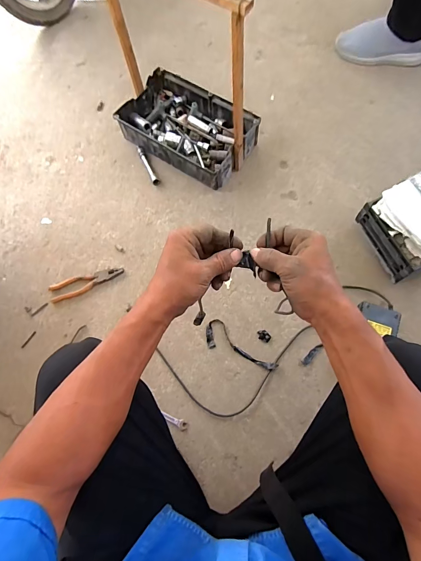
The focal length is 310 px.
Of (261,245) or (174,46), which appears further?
(174,46)

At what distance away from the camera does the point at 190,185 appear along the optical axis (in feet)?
2.872

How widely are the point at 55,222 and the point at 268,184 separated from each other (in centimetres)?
57.8

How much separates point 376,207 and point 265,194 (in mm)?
279

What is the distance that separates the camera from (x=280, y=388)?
2.200 feet

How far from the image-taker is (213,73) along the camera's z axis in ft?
3.305

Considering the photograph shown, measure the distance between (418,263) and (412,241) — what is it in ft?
0.164

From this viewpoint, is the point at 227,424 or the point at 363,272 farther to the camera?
the point at 363,272

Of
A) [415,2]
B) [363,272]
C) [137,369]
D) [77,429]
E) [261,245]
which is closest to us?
[77,429]

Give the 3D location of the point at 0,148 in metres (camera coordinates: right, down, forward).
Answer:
(-0.599, -0.364, 0.961)

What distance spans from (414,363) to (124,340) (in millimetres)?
381

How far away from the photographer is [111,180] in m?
0.900

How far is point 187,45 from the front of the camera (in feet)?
3.501

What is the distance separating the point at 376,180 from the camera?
0.828m

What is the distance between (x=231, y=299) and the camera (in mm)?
760

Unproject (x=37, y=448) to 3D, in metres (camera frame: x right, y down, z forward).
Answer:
(-0.171, 0.170, 0.295)

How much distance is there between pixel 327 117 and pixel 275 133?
151 millimetres

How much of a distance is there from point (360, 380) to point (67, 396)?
1.016ft

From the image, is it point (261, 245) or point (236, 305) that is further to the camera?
point (236, 305)

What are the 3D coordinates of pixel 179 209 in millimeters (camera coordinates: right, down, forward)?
(-81, -179, 855)

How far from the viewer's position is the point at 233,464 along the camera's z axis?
61.4 cm

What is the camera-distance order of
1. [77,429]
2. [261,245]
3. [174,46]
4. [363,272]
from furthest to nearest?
[174,46] → [363,272] → [261,245] → [77,429]

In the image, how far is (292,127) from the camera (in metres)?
0.917
